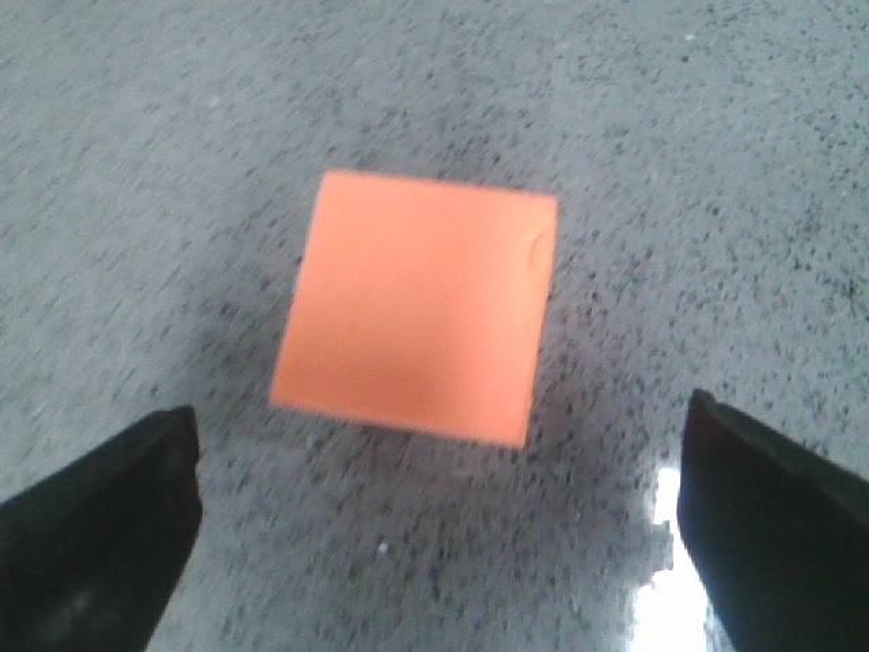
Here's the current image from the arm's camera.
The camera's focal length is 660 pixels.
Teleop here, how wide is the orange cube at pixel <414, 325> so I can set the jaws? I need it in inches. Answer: 2.4
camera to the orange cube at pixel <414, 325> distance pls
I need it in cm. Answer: 16.0
